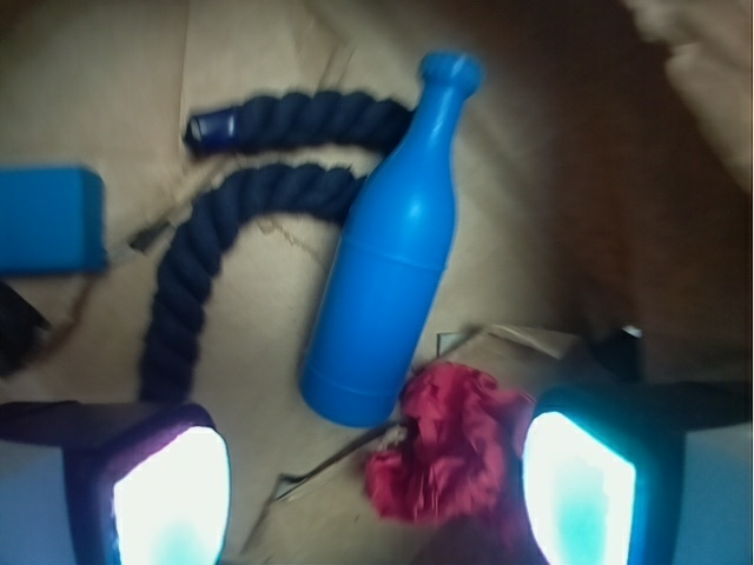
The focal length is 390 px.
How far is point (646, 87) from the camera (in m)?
0.105
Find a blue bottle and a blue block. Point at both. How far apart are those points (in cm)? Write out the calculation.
Blue bottle: pixel (388, 265), depth ~ 10.9 cm
Blue block: pixel (47, 218), depth ~ 10.3 cm
Gap across the image ~ 9.6 cm
Depth gap = 10.9 - 10.3 = 0.6 cm
Distance = sqrt(gap across the image**2 + depth gap**2) = sqrt(9.6**2 + 0.6**2) = 9.6 cm
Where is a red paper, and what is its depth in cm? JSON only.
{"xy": [454, 445], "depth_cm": 12.5}
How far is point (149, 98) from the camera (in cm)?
12.8
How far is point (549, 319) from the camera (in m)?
0.162
